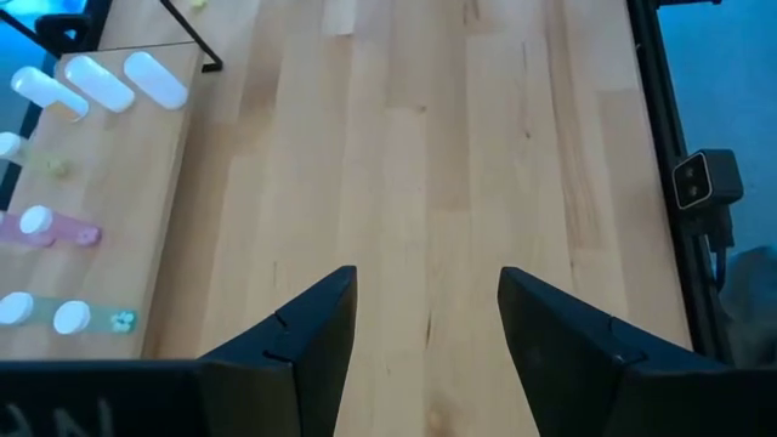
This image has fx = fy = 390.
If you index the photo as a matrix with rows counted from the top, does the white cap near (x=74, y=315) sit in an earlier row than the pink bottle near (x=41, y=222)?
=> no
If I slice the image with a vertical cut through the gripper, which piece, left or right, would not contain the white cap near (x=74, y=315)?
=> right
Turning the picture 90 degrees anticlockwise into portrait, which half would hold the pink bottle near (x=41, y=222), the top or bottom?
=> bottom
